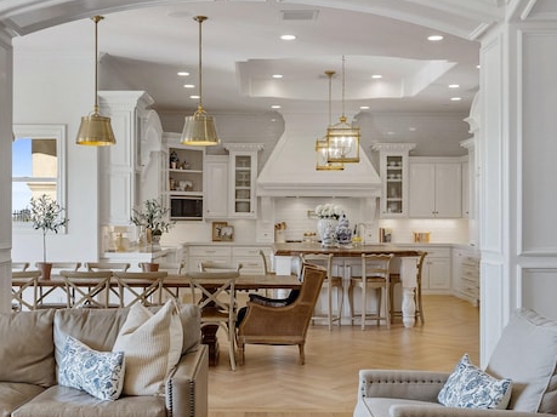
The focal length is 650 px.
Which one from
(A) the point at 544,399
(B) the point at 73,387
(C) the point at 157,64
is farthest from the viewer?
(C) the point at 157,64

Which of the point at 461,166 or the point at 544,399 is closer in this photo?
the point at 544,399

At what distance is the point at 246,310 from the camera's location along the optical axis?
18.6 ft

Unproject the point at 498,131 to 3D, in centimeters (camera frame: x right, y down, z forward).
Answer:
(140, -49, 418)

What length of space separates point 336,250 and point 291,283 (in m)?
2.04

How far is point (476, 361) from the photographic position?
579 cm

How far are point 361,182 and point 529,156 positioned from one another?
23.0ft

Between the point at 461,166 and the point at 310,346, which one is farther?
the point at 461,166

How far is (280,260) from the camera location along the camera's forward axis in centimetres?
790

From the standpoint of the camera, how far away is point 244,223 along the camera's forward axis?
37.9 ft

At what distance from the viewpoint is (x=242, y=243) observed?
11.1m

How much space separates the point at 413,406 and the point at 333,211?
6275mm

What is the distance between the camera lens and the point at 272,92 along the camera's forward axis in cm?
1011

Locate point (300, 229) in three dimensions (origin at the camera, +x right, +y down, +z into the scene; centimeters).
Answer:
(39, 38, 1161)

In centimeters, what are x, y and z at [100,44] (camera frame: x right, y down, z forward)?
(-194, -178, 699)

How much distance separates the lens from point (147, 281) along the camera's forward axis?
5.59 meters

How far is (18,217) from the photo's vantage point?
288 inches

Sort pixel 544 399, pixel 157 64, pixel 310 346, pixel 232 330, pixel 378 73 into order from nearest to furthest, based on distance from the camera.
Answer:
pixel 544 399, pixel 232 330, pixel 310 346, pixel 157 64, pixel 378 73

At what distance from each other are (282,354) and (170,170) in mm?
5341

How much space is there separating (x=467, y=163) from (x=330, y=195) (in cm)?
237

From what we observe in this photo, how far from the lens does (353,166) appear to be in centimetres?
1115

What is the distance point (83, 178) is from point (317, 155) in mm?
4649

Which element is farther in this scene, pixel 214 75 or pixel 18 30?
pixel 214 75
